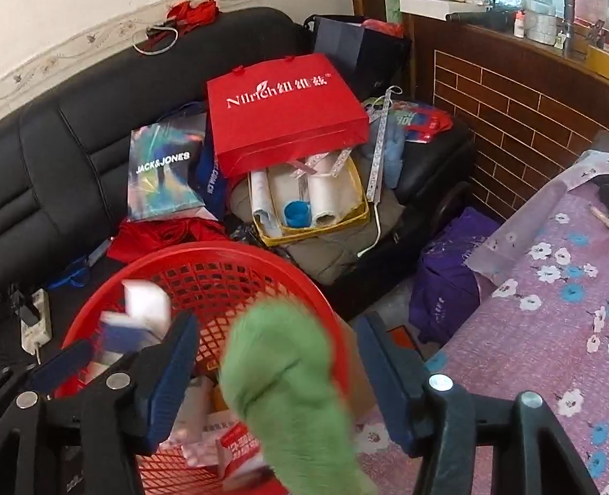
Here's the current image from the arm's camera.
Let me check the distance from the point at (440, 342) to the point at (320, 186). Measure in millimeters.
Close to 624 millimeters.
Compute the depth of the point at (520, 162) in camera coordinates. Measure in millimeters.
The depth is 752 millimeters.
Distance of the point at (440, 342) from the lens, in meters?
I'd estimate 0.938 meters.
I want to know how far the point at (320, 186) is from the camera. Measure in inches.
Roughly 27.5 inches from the viewpoint.
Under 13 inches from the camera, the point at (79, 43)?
No
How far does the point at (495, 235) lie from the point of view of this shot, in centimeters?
46.3 centimeters, roughly.
